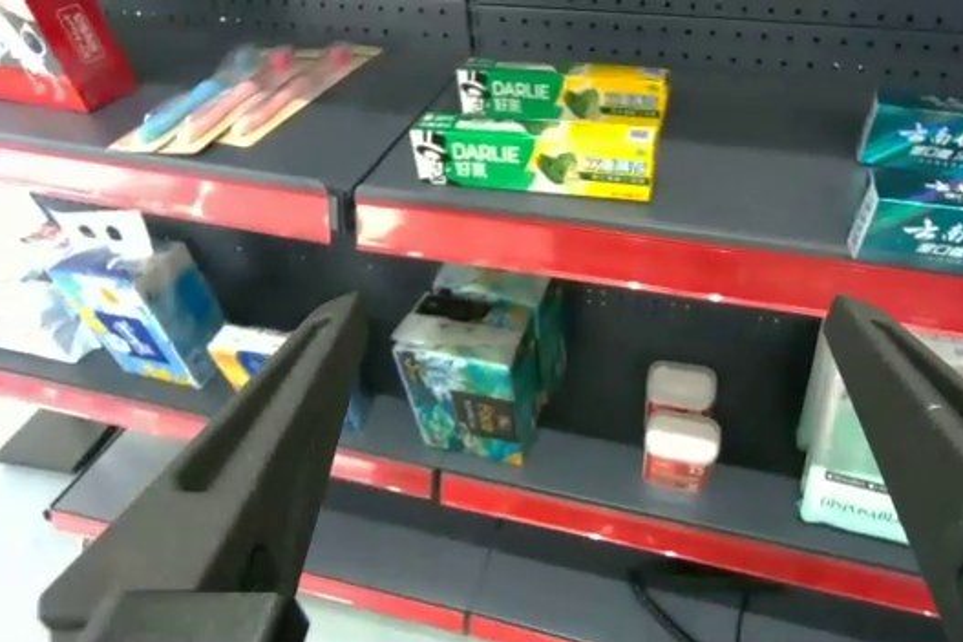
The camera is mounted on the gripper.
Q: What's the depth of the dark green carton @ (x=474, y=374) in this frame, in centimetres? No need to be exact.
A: 61 centimetres.
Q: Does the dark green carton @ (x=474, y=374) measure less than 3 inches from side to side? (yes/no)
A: No.
